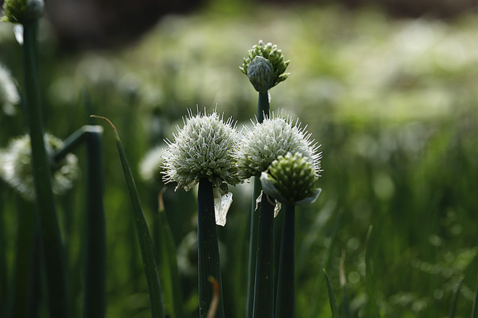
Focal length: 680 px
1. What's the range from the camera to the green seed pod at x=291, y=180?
38.3 centimetres.
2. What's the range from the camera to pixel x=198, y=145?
42.4 centimetres.
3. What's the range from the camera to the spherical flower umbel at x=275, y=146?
40.9 centimetres.
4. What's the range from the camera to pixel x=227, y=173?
42.4 centimetres.
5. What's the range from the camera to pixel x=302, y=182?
38.4 centimetres.
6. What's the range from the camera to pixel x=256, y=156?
41.1 centimetres.
